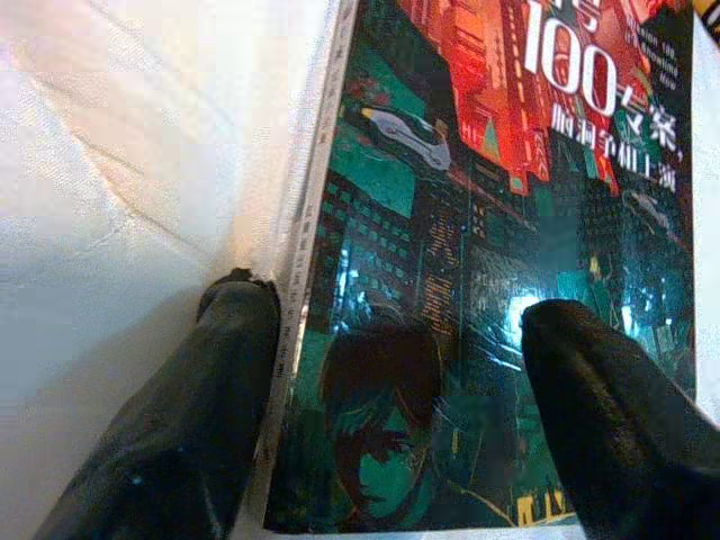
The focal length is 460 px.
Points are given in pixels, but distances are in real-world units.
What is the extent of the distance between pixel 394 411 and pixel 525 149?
80 millimetres

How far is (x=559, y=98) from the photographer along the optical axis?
136 mm

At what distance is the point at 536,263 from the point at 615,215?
43 millimetres

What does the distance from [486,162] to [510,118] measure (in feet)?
0.06

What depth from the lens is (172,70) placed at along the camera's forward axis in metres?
0.09

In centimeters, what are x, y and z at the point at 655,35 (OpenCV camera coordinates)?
(10.8, -8.8, 16.8)

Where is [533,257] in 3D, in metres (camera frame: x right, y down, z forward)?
(0.045, -0.004, 0.123)

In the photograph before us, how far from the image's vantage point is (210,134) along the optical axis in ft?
0.32

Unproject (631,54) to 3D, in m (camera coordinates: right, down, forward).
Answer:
(0.093, -0.076, 0.159)

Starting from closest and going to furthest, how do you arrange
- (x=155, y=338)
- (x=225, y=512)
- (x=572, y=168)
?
(x=225, y=512) < (x=155, y=338) < (x=572, y=168)

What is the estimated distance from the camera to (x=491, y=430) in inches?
4.23

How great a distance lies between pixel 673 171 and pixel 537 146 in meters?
0.07

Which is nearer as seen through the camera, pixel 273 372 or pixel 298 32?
pixel 273 372

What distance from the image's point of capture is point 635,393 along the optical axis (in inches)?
2.52

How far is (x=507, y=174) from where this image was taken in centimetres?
12.1

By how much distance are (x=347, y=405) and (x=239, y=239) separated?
0.141 ft

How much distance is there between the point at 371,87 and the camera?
0.10m

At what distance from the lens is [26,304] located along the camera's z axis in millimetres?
77

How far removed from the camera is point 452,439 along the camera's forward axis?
10.1cm

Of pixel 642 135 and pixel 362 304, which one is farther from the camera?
pixel 642 135

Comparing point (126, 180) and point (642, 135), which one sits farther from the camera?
point (642, 135)

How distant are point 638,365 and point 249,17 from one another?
10.6 cm

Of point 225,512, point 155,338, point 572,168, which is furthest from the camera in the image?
point 572,168
